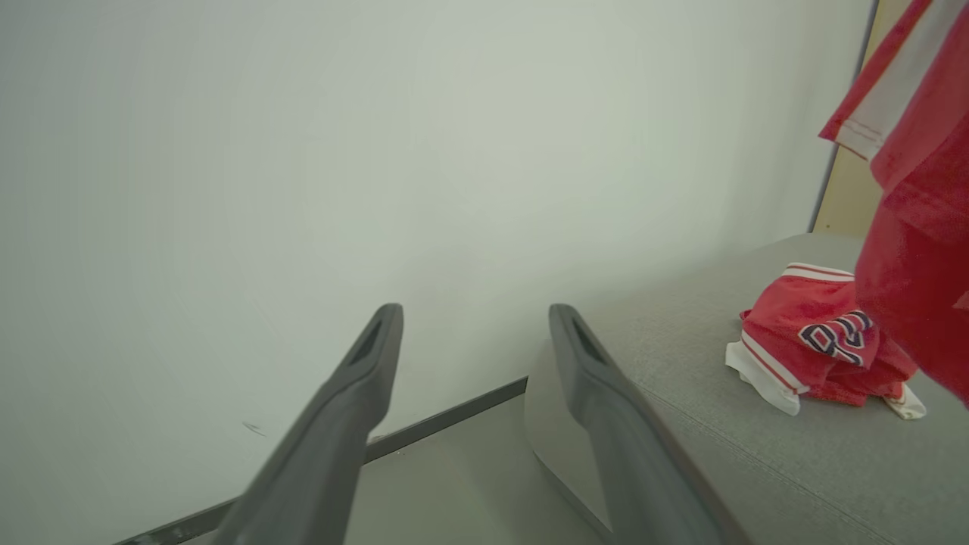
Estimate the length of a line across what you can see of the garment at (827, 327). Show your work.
Real size ≈ 14.2 cm
Edge pixels: (824, 399), (830, 268)
Size in the image = √((830 - 824)² + (399 - 268)²) = 131 px
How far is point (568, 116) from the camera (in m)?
0.75
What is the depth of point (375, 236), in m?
0.64
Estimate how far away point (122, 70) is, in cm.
41.1
